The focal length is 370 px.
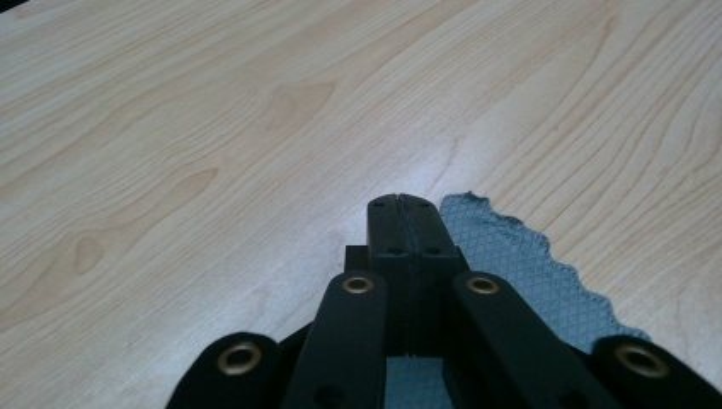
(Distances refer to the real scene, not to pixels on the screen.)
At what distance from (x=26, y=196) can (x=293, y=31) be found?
0.144 m

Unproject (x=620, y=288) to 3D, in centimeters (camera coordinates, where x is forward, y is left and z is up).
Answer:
(12.6, -8.9, -2.9)

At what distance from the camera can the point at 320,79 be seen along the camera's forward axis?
178 millimetres

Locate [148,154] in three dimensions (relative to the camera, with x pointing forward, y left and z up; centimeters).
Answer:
(16.3, 9.4, 2.3)

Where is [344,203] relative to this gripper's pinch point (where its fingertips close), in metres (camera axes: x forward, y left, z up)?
(0.033, 0.016, 0.008)

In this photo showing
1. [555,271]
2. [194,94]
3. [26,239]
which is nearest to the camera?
[555,271]

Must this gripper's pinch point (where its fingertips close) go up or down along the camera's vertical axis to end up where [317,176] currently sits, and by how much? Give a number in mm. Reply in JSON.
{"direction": "up", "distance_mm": 19}

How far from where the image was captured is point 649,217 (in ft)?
0.450

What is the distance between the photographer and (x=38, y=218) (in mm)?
151

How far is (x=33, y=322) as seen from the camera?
13.2cm

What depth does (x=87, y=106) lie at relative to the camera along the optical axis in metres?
0.178

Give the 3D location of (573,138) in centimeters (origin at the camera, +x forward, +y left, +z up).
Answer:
(15.5, -8.9, 2.8)

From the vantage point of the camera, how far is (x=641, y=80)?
0.166 meters

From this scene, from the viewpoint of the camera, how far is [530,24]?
0.187 metres

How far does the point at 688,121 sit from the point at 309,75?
0.168 metres

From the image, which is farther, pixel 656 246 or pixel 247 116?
pixel 247 116

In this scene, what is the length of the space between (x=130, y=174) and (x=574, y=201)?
0.601ft

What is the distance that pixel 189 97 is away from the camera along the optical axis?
0.579ft

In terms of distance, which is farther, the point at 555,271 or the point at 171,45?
the point at 171,45

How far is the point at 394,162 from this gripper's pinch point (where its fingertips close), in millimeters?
48

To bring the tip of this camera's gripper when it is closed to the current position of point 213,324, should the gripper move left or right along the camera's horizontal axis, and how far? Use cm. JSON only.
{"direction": "left", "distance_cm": 6.1}

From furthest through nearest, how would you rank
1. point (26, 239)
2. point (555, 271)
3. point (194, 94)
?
point (194, 94) → point (26, 239) → point (555, 271)

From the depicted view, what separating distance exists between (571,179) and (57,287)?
0.202 m

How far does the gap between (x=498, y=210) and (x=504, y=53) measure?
0.087 m

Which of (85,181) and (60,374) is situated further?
(85,181)

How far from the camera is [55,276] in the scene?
140 mm

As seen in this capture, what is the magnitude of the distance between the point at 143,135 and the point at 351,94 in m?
0.097
